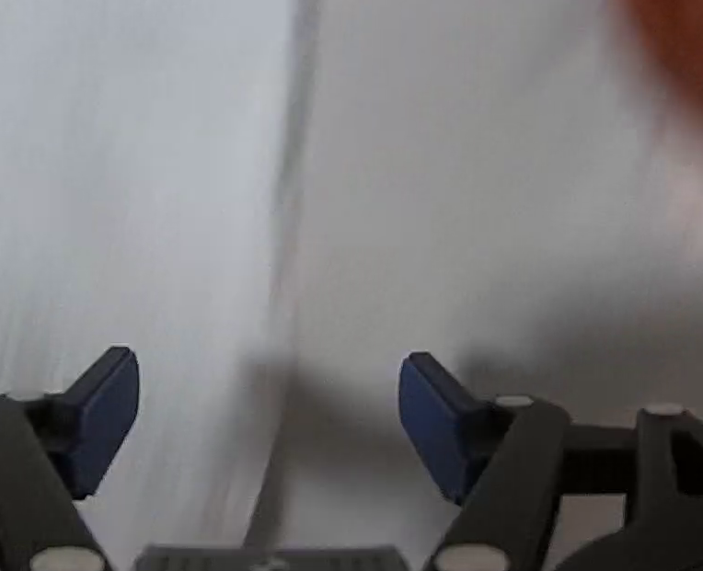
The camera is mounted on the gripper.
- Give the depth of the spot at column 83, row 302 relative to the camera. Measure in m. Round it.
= 0.22
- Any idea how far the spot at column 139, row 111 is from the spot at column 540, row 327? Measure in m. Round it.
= 0.15
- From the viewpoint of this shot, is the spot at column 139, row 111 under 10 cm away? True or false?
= False
